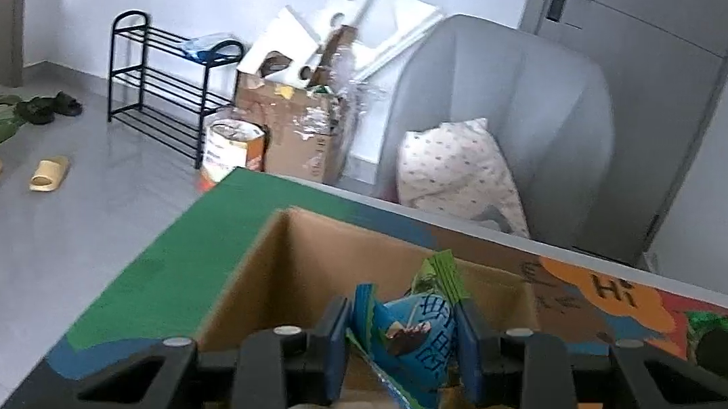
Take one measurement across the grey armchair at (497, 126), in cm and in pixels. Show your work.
True size ≈ 46.4 cm
Endpoints: (393, 97), (610, 158)
Size in pixels = √((610 - 393)² + (158 - 97)²) = 225 px
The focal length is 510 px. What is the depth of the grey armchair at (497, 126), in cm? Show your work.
Depth = focal length × true size / size in pixels = 510 × 46.4 / 225 = 105.2 cm
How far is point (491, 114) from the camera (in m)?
1.080
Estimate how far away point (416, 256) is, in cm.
29.9
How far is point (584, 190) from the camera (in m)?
1.001
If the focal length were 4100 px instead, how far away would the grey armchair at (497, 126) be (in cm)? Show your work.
Depth = focal length × true size / size in pixels = 4100 × 46.4 / 225 = 845.5 cm
